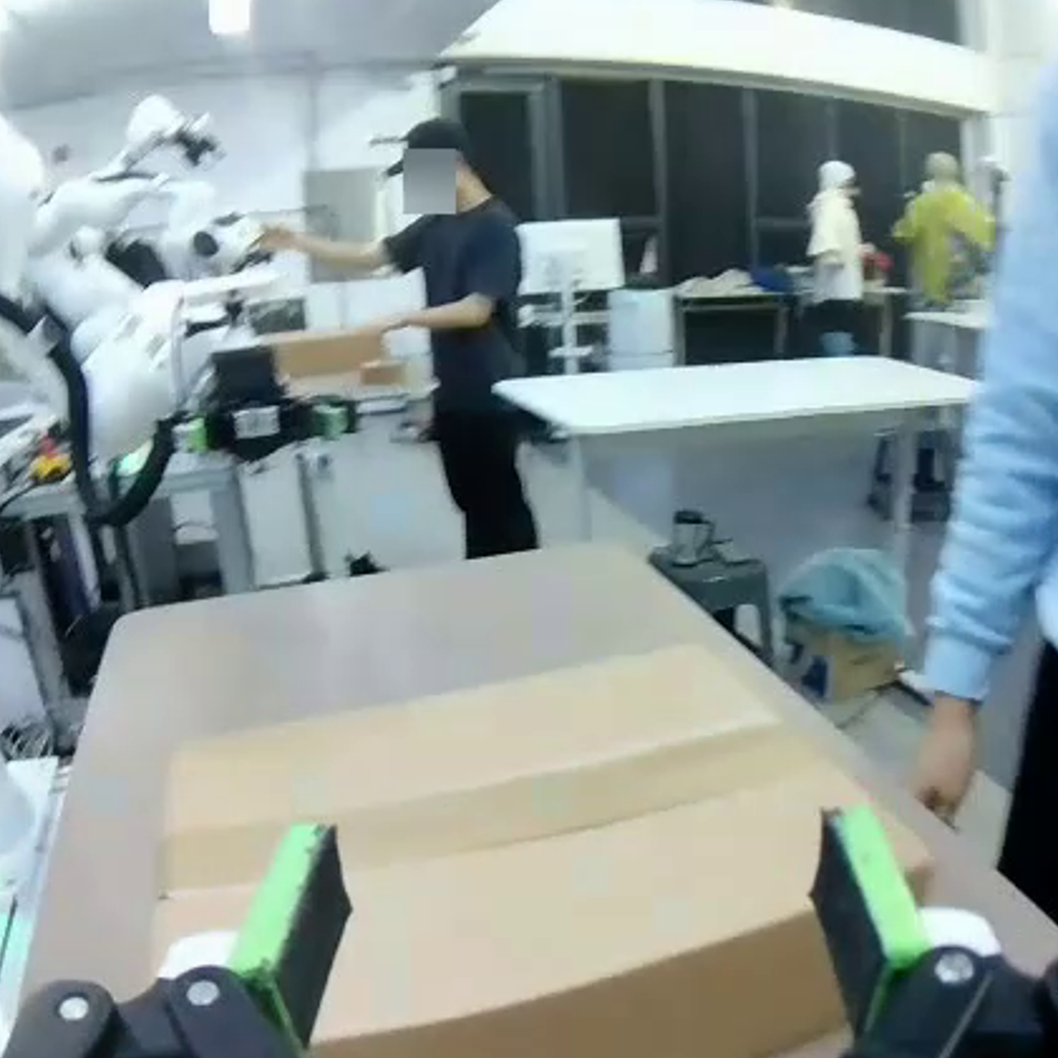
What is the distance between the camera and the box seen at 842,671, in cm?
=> About 230.3 cm
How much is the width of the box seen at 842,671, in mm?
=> About 182 mm
